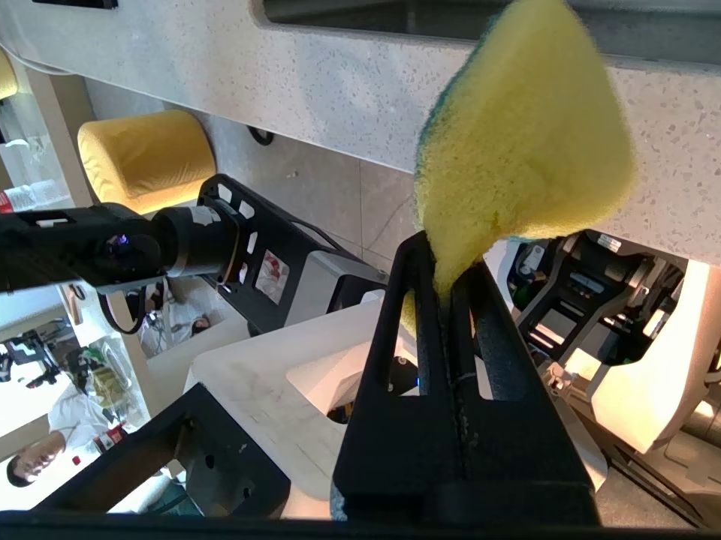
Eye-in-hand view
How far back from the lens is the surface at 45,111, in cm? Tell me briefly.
The surface at 45,111 is at a depth of 106.3 cm.

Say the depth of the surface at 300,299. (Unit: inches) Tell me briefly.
The range from the camera to the surface at 300,299 is 22.5 in.

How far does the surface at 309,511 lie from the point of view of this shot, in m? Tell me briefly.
The surface at 309,511 is at a depth of 0.265 m.

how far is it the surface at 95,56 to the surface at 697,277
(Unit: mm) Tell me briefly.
Taking depth into account, the surface at 95,56 and the surface at 697,277 are 1044 mm apart.

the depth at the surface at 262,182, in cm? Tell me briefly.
The surface at 262,182 has a depth from the camera of 212.4 cm.

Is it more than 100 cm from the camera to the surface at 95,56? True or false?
False.

